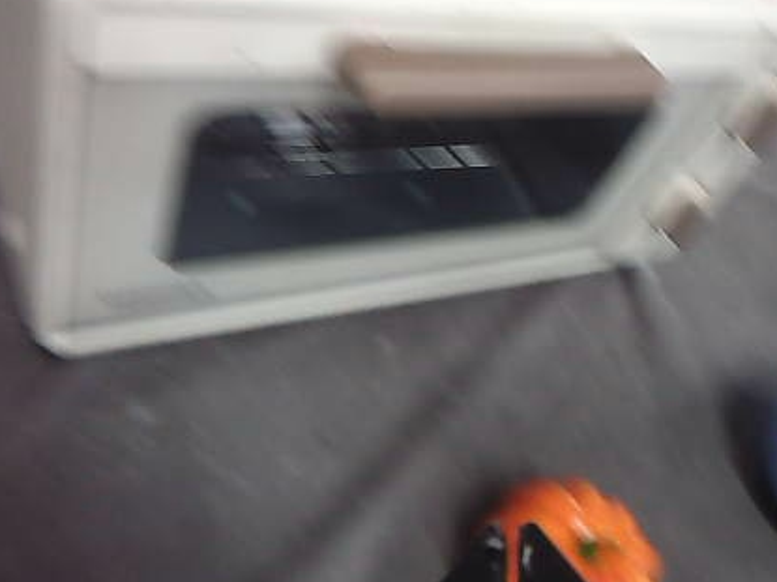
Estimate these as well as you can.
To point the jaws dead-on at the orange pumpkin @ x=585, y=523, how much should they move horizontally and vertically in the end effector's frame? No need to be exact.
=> Right 3 cm, then down 13 cm.
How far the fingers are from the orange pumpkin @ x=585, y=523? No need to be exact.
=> 25 cm.
